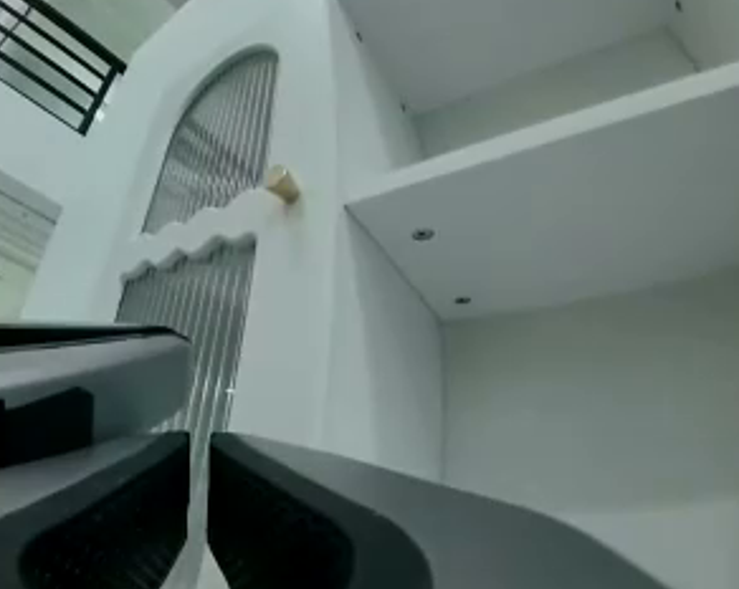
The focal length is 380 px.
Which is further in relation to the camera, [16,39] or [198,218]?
[16,39]

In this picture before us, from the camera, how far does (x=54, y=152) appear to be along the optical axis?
1.353 m

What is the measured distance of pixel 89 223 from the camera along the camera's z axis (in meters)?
1.110

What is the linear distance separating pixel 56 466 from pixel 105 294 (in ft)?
1.102

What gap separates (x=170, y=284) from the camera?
29.3 centimetres

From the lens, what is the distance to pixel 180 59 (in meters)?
1.316

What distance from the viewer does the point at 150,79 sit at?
1.445 metres

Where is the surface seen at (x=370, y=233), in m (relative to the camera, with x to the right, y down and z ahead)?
(0.002, -0.043, 0.282)

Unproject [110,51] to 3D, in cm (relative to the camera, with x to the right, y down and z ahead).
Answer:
(-160.4, -168.0, 185.7)

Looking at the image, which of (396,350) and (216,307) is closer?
(216,307)

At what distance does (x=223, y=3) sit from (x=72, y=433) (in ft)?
6.271

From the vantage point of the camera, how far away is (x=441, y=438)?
388 millimetres

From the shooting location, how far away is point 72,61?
1642 millimetres

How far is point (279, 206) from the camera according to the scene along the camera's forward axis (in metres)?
0.259

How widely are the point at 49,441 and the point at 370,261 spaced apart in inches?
8.94

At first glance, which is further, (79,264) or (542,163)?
(79,264)

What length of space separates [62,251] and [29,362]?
1572 millimetres

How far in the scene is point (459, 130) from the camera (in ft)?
1.750

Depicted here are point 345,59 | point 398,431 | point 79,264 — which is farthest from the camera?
point 79,264

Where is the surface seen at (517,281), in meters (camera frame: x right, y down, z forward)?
(0.129, -0.009, 0.355)

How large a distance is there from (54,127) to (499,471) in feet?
7.105

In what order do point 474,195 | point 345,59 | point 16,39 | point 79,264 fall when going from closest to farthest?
point 474,195
point 345,59
point 79,264
point 16,39

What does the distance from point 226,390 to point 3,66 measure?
8.150 ft
